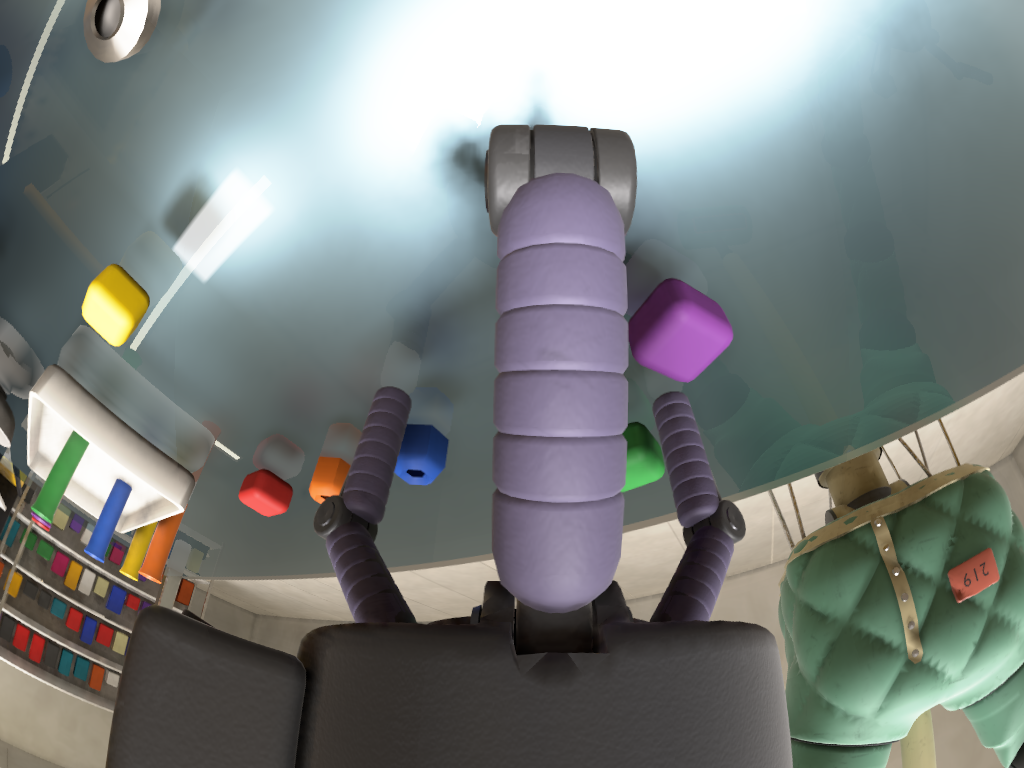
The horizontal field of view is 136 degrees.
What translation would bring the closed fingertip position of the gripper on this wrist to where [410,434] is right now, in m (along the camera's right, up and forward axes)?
(-0.046, -0.034, 0.029)

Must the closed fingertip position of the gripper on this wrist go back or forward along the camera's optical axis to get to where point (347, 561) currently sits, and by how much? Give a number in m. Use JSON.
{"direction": "back", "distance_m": 0.031}

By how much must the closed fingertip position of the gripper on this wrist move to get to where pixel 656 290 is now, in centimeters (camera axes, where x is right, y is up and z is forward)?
(3.2, 1.0, -2.0)

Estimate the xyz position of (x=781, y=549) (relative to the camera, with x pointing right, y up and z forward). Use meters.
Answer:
(2.007, -1.232, 2.602)

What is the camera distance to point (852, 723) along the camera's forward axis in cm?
24.5

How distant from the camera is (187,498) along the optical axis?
0.200 metres

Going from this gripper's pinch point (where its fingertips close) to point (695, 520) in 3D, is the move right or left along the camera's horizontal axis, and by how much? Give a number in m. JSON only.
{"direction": "right", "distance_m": 0.048}

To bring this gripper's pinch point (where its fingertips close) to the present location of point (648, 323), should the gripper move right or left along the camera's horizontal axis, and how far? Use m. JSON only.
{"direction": "right", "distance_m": 0.029}

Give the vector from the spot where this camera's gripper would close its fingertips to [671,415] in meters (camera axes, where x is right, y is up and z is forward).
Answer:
(0.046, -0.026, 0.007)

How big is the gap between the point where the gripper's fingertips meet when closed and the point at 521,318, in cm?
9.1

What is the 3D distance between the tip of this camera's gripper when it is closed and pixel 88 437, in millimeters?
239

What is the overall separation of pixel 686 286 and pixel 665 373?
0.082 ft

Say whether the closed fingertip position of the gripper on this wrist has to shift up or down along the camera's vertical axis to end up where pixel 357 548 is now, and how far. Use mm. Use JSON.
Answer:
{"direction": "down", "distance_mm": 59}

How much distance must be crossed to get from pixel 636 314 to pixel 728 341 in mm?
27

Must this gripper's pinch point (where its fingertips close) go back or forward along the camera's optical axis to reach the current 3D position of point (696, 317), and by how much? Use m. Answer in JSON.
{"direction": "back", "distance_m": 0.029}

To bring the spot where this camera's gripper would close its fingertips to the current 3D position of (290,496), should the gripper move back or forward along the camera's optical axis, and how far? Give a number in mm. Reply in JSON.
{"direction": "forward", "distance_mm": 71}

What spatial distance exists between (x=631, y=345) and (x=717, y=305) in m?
0.028

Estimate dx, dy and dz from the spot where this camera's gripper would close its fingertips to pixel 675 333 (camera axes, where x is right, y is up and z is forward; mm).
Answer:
(35, -2, -26)

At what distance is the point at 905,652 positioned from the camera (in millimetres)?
244

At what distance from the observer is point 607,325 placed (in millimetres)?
39
